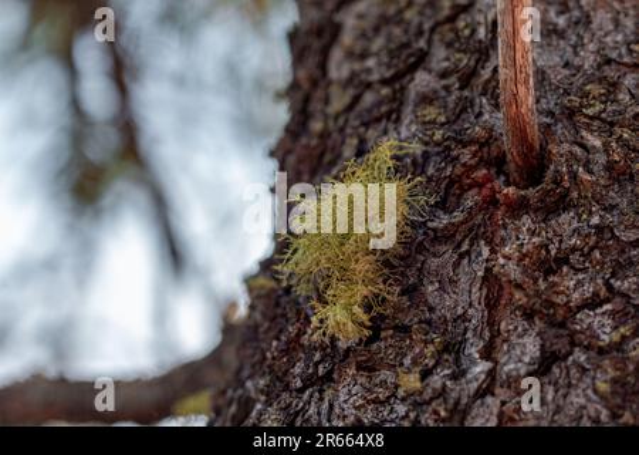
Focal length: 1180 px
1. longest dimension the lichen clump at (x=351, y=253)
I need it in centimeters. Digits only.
7.5
